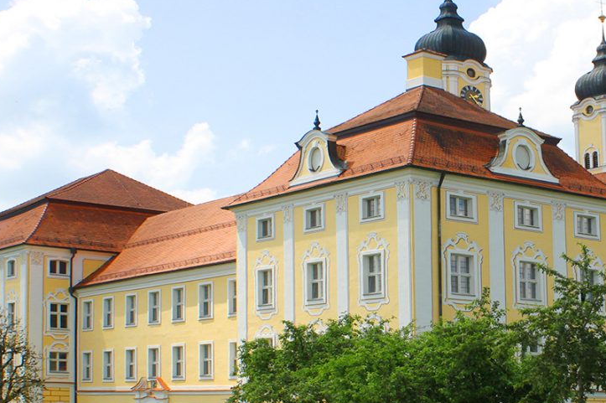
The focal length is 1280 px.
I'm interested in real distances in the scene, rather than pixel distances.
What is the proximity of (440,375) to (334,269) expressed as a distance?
16.3m

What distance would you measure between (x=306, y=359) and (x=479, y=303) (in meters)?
8.17

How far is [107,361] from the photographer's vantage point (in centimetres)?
6448

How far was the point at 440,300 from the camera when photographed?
4348 cm

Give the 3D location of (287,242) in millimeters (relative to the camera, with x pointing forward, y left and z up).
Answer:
(48698, 575, -1536)

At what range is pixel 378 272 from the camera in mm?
44375

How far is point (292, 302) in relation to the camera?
47.9 meters

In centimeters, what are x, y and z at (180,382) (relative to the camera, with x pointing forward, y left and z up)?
(5755, 527, -788)

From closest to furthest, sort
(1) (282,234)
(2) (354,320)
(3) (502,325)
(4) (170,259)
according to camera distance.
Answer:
(3) (502,325) → (2) (354,320) → (1) (282,234) → (4) (170,259)

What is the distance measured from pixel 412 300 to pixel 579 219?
960 cm

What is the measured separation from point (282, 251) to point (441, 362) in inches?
742

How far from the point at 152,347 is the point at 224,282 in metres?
6.57

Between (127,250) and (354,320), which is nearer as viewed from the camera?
(354,320)

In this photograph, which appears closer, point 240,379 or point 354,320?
point 354,320

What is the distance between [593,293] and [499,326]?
3.92m

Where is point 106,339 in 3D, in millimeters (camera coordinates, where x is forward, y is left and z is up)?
(64552, 9479, -6706)

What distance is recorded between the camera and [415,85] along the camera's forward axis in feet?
190

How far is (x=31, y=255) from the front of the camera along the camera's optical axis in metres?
66.7

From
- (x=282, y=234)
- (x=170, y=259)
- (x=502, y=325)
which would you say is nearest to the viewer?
(x=502, y=325)

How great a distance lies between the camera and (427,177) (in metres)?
43.7

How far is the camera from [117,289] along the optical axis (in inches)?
2523

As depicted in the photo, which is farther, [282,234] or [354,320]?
[282,234]

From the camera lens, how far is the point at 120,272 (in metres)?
64.1
